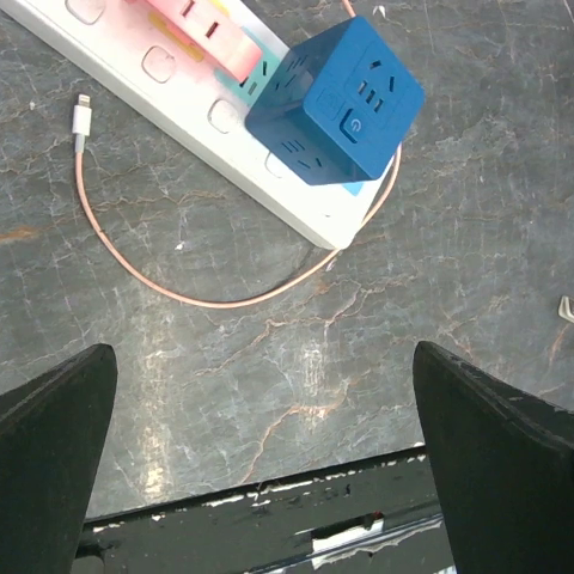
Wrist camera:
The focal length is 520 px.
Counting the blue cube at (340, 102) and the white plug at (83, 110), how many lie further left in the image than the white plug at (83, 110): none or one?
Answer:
None
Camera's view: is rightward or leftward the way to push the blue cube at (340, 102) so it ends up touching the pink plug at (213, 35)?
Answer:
Leftward
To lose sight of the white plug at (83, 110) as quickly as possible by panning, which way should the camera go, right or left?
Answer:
Right
